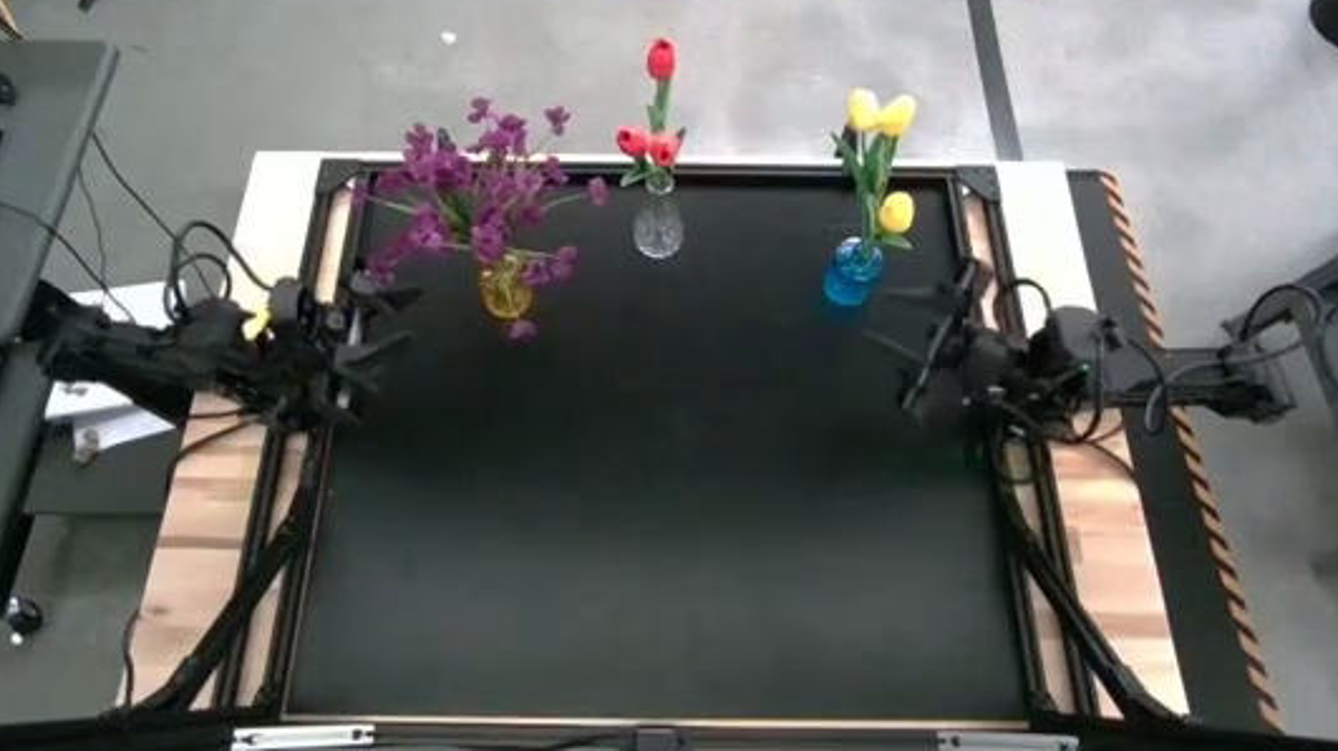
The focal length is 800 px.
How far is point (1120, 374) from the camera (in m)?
0.85
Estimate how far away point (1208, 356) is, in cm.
86.6
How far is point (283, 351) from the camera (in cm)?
80.5
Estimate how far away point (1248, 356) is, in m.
0.86
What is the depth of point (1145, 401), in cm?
92.6
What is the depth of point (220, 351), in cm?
76.6
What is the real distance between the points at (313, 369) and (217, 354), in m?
0.09
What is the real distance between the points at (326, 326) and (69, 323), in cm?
32.2
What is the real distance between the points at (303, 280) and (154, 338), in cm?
22.0
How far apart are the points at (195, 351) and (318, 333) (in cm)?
11.0
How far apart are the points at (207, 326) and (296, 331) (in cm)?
8.2
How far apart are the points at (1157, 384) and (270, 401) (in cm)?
97.7
